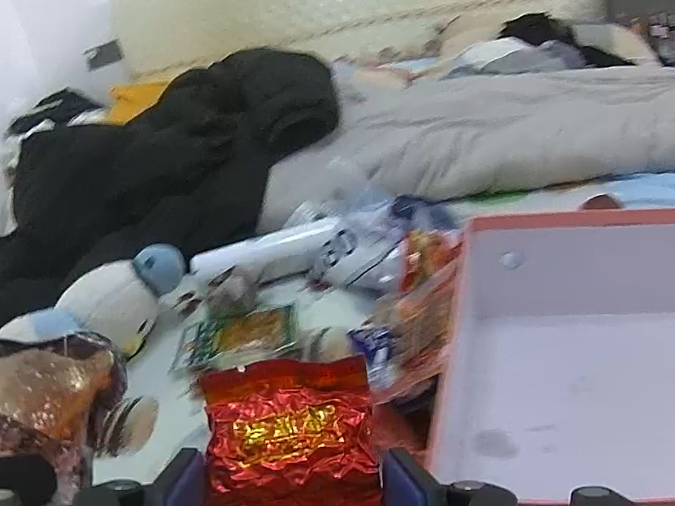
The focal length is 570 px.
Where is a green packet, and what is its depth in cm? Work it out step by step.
Pixel: (219, 343)
Endpoints: (177, 351), (297, 328)
Apparent size = sqrt((297 - 177)**2 + (351 - 328)**2) = 122 px
Real size ~ 14.5 cm
Depth = focal length * real size / apparent size = 570 * 14.5 / 122 = 67.7 cm
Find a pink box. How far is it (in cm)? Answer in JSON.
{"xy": [663, 357], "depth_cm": 45.2}
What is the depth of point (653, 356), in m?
0.455
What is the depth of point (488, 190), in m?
0.803
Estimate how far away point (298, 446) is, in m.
0.143
